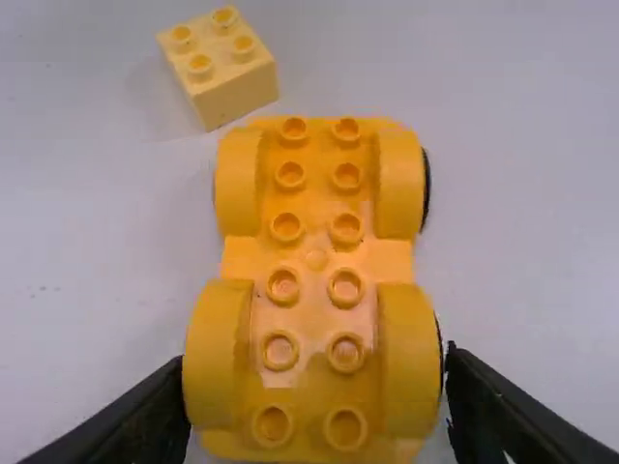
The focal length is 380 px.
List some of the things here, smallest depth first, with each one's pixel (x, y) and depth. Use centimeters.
yellow toy brick: [316, 339], 9.0 cm
yellow toy brick: [225, 71], 13.0 cm

